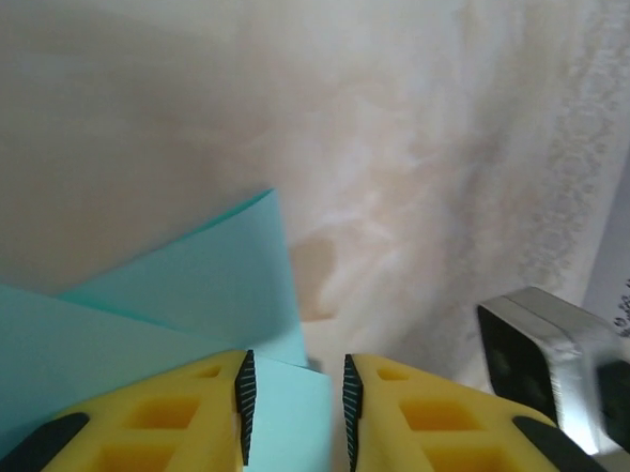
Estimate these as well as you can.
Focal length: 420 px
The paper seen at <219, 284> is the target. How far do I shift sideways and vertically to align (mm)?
Left 16 mm and up 22 mm.
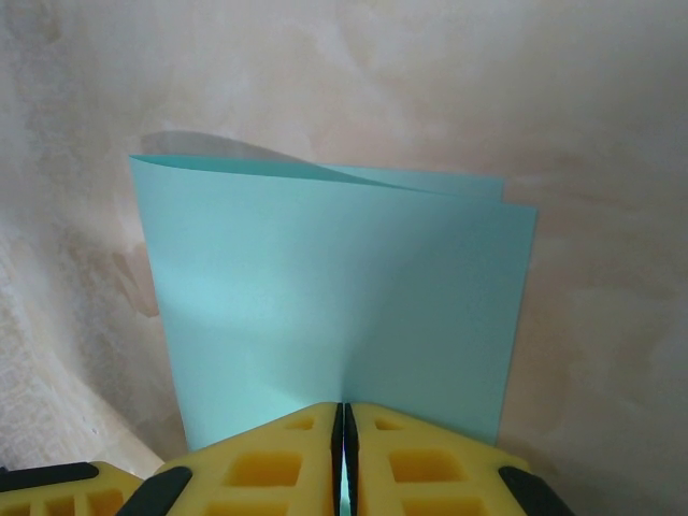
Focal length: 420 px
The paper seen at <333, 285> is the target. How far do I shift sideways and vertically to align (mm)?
Left 3 mm and up 31 mm.
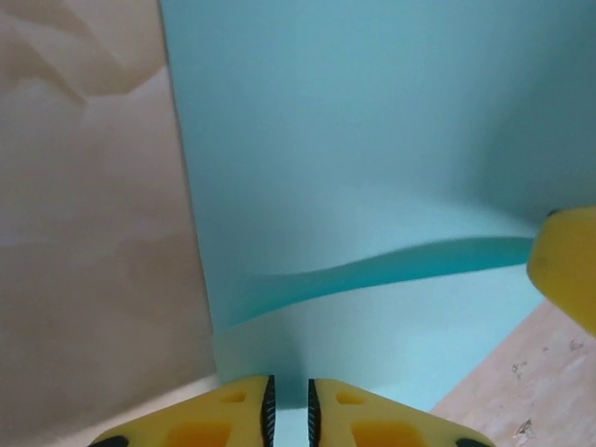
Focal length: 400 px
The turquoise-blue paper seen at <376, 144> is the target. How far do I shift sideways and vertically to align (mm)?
Right 20 mm and up 52 mm.
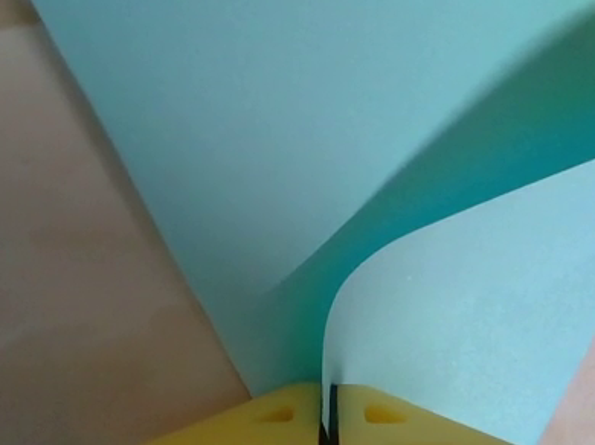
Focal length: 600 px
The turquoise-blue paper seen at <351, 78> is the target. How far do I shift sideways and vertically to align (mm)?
Right 3 mm and up 51 mm.
